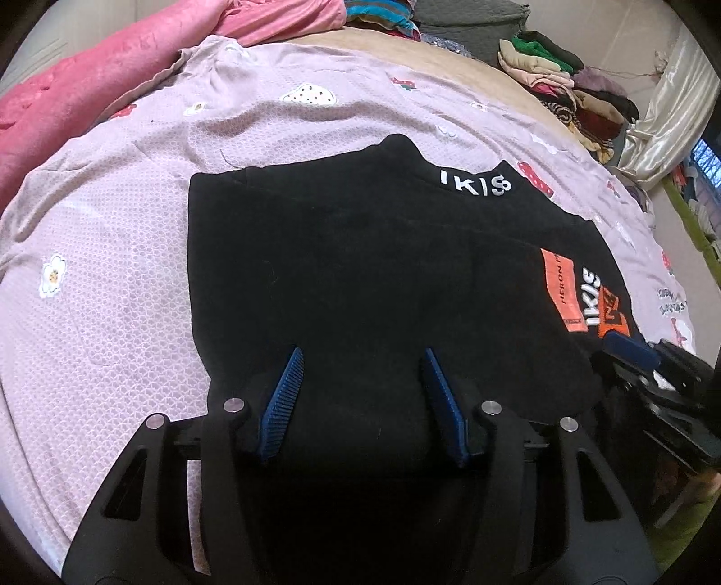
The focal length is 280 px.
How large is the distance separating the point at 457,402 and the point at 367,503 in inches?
2.01

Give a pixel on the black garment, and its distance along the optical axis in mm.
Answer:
(361, 270), 135 mm

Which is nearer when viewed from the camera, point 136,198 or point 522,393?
point 522,393

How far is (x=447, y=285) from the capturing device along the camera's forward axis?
5.58 inches

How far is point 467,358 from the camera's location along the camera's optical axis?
0.123 meters

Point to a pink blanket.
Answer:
(68, 104)

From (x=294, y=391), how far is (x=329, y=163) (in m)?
0.146

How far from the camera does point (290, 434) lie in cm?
8.7

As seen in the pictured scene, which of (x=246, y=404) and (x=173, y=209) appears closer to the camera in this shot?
(x=246, y=404)

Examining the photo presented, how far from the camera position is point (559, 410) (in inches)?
4.50

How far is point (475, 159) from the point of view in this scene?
0.258 metres

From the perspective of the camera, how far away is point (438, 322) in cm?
12.9

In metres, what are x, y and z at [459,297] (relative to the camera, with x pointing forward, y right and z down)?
(0.140, 0.053, 0.006)

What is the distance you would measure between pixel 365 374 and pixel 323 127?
203 millimetres

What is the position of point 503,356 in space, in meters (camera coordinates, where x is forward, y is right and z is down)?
(0.127, 0.074, 0.036)

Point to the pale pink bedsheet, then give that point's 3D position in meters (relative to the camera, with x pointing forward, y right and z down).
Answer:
(135, 203), at (0.140, -0.156, -0.058)

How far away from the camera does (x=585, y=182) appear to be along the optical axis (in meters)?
0.380

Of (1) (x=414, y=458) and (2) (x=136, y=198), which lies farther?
(2) (x=136, y=198)

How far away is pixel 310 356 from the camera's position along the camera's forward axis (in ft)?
0.355
